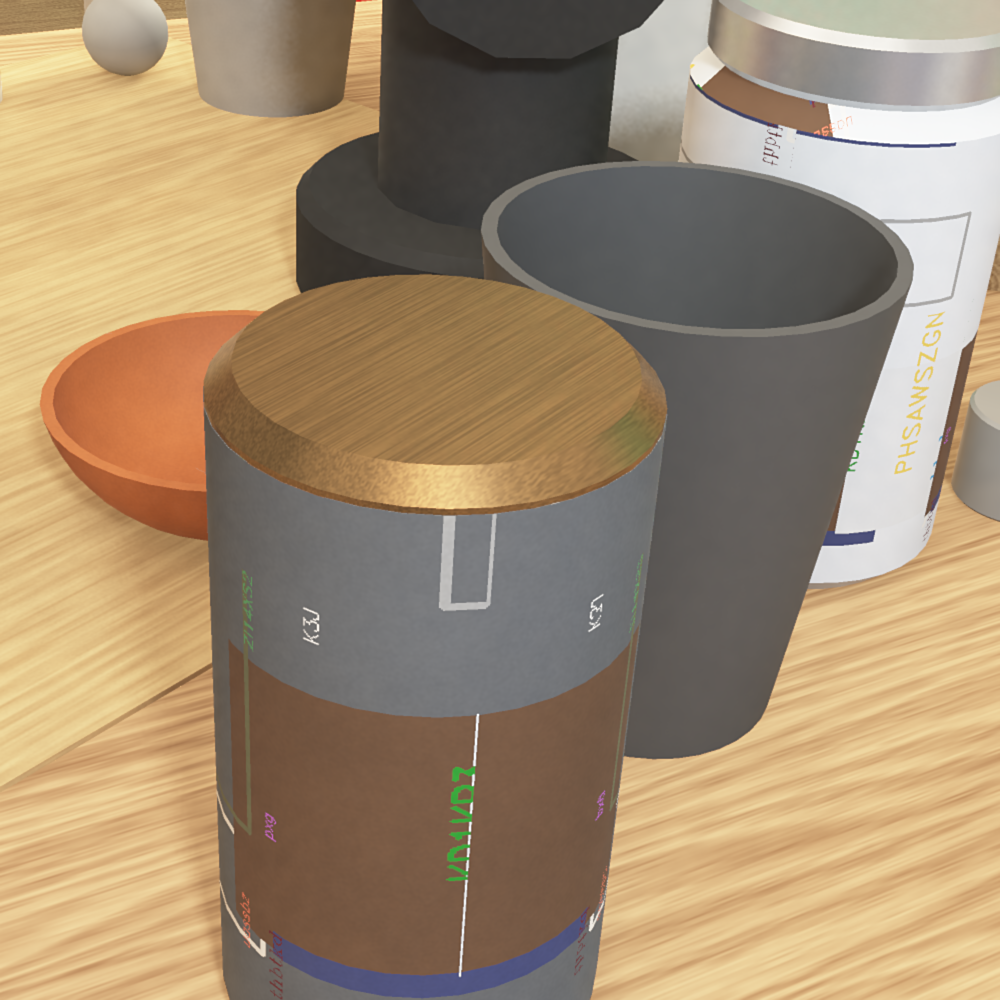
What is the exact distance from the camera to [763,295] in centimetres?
36.9

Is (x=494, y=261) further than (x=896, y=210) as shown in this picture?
No

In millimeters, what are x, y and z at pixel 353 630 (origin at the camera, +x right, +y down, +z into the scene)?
(-20, 17, 231)

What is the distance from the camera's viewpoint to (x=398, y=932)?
10.19 inches

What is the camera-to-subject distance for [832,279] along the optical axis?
0.356 meters

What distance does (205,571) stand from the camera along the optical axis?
0.408m

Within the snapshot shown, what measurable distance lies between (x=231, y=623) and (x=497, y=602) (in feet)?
0.139

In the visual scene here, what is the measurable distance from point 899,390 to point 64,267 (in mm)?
281

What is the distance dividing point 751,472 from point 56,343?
25.7cm

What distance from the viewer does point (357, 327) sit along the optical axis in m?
0.252

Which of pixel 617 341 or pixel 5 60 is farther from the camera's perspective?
pixel 5 60

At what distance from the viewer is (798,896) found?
0.330 meters

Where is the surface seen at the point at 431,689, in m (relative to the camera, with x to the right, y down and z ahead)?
(-0.009, 0.026, 0.234)

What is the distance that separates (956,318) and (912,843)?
0.118 m

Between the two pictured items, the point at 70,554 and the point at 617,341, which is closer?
the point at 617,341

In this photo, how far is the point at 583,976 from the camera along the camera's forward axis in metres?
0.288

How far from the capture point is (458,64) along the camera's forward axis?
479mm
